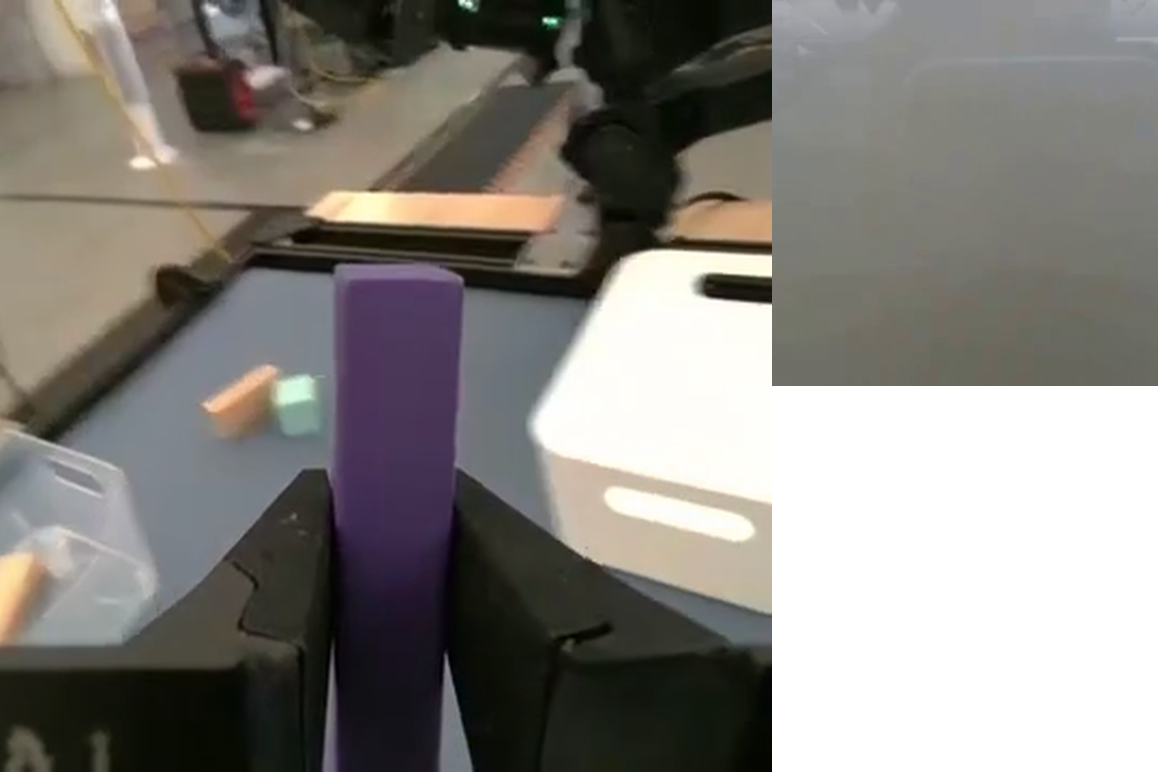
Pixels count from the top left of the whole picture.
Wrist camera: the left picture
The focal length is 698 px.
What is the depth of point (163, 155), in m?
3.918
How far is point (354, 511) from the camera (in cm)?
8.4
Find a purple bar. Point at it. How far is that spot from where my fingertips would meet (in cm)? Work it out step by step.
Where the fingertips would meet: at (381, 515), depth ≈ 11.0 cm
Purple bar: at (395, 460), depth ≈ 8.3 cm
Forward = object depth - fingertip depth = 8.3 - 11.0 = -2.7 cm
Right of the fingertips ≈ -0.1 cm
Down from the fingertips ≈ -1.1 cm
Distance = √(forward² + right² + down²) = √((-2.7)² + (-0.1)² + (-1.1)²) = 2.9 cm
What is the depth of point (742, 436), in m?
0.313
